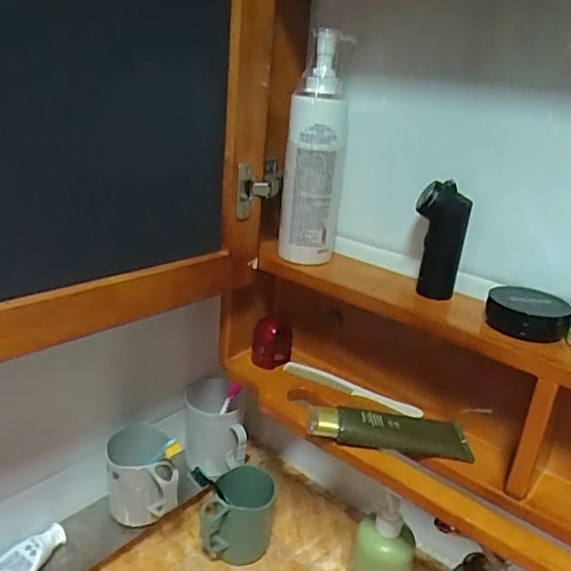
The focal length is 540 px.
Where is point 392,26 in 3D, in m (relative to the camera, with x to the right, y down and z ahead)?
(0.108, -0.259, 0.543)

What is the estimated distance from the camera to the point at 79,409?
66.5 cm

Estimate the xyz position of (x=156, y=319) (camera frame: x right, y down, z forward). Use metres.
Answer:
(-0.151, 0.040, 0.633)

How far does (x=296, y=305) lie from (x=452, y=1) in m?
0.38

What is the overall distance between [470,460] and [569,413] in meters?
0.11

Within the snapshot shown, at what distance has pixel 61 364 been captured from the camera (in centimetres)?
61.7

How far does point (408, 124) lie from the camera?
0.62 m

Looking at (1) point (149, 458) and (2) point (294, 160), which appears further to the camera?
(1) point (149, 458)

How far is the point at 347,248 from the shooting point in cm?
67.3

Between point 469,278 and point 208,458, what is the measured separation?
44.6 centimetres

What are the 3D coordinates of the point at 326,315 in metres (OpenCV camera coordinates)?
(0.054, 0.039, 0.718)

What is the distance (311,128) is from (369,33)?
0.359 feet

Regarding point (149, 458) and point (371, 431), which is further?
point (149, 458)

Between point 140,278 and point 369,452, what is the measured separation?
0.30 meters

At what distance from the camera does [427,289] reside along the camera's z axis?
579 mm

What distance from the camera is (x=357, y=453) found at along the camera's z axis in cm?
57.1

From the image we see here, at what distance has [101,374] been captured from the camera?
0.66 metres

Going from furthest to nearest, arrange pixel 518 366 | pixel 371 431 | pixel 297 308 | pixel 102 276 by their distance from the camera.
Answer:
pixel 297 308 → pixel 371 431 → pixel 102 276 → pixel 518 366

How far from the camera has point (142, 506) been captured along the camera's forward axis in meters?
0.74

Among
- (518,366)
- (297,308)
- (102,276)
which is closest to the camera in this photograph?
(518,366)

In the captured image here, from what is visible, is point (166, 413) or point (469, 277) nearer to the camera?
point (469, 277)

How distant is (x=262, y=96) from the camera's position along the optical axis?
0.58m

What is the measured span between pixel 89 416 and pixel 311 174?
0.40 meters
